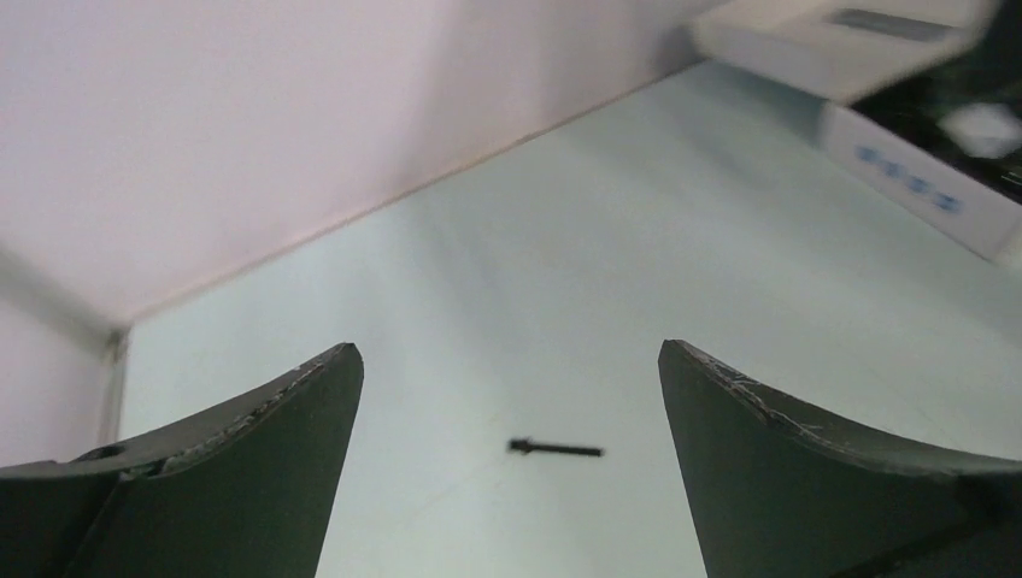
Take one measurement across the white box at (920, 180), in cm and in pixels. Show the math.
Real size ≈ 5.5 cm
Endpoints: (905, 207), (933, 158)
Apparent size = √((933 − 905)² + (207 − 158)²) = 56 px
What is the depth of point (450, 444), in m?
0.464
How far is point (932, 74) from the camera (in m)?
0.547
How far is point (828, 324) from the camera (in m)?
0.457
